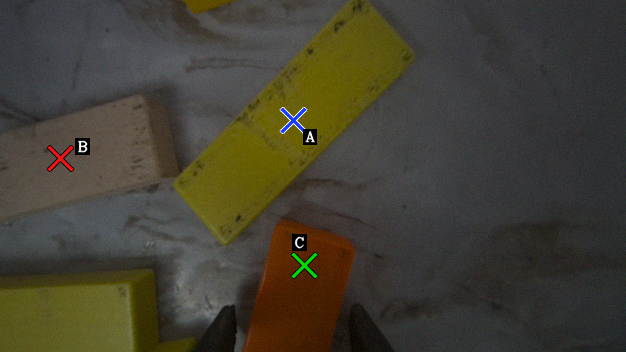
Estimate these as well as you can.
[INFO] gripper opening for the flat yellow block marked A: 29 mm
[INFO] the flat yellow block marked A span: 88 mm
